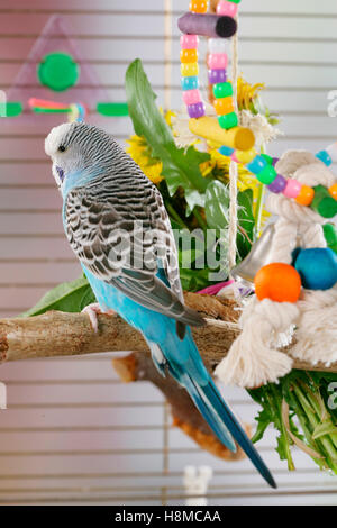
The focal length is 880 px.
- need width of the orange bead at (278, 283)
(in cm) Roughly is fine. Just the number.
= 2
- need width of the blue budgie
(in cm) Roughly is fine. Just the number.
= 4
- Along the viewing direction, how far away is the blue budgie in cm? Roughly is fine. Just the number.
= 41
- larger object among the blue budgie and the yellow plastic cylinder?
= blue budgie
